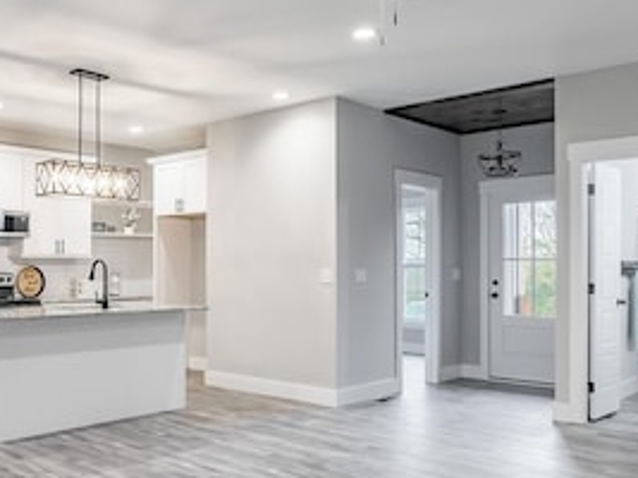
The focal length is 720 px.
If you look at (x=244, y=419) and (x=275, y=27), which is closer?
(x=275, y=27)

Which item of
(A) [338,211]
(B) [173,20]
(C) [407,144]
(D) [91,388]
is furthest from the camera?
(C) [407,144]

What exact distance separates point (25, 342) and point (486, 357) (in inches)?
219

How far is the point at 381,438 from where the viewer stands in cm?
545

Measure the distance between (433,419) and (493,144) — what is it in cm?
381

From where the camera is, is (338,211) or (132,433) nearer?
(132,433)

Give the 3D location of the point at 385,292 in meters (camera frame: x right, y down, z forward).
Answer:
(0.62, 0.56, 7.48)

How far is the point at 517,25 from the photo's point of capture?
507 centimetres

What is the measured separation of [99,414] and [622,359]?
501 cm

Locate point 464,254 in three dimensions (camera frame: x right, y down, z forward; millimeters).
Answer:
(1631, 210, 8964)

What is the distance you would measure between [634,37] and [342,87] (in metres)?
2.16

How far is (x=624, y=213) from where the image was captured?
309 inches

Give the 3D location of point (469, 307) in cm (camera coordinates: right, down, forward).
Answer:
(169, 83, 893)

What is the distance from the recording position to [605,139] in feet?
20.6

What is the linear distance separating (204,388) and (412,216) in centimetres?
539

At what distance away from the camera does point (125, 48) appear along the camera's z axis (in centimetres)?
502

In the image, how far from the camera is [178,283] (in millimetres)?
8813

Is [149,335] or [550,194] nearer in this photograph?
[149,335]

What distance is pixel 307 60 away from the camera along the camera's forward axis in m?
5.66

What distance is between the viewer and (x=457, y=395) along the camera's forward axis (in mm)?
7577

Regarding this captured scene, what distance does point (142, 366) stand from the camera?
586cm

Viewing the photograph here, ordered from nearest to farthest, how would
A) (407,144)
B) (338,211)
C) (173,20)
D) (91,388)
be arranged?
(173,20) < (91,388) < (338,211) < (407,144)

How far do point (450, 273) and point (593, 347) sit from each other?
253 centimetres
